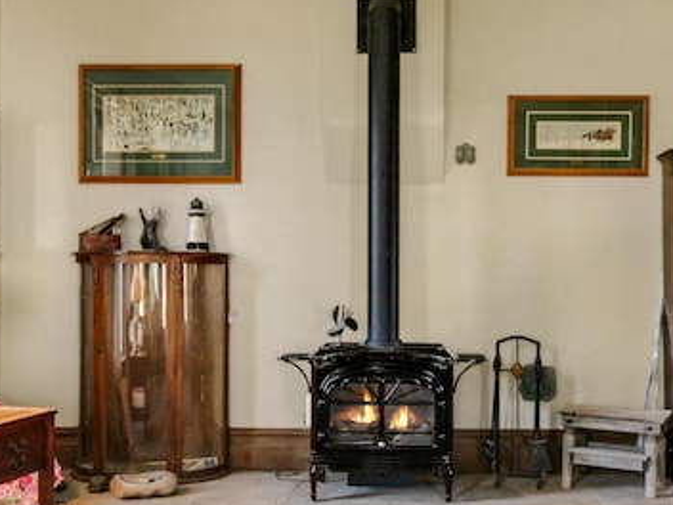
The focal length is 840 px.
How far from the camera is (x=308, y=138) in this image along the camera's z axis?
470 centimetres

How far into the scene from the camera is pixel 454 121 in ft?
15.2

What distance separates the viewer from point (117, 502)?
13.3 feet

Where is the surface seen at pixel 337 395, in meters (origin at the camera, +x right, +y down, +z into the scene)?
(0.01, 0.68, 4.09)

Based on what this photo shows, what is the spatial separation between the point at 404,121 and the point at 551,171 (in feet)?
2.82

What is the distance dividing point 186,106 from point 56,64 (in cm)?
80

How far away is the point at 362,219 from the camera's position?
15.4 feet

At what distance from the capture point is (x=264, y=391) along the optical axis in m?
4.73

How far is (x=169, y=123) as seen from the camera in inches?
188

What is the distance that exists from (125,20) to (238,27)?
2.14 ft

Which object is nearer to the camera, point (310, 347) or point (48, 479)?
point (48, 479)

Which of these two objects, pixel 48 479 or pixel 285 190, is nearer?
pixel 48 479

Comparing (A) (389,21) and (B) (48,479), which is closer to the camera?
(B) (48,479)

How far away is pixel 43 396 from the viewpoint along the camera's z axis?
4.82m

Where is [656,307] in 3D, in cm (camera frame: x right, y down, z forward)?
(175, 30, 455)

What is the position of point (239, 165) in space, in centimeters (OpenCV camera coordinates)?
(-54, -49, 473)

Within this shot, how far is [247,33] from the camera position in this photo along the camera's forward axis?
4.72m

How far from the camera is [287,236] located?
4722 millimetres

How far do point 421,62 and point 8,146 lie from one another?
7.82 ft

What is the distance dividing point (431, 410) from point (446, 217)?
113 cm

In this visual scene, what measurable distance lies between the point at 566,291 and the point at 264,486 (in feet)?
6.29
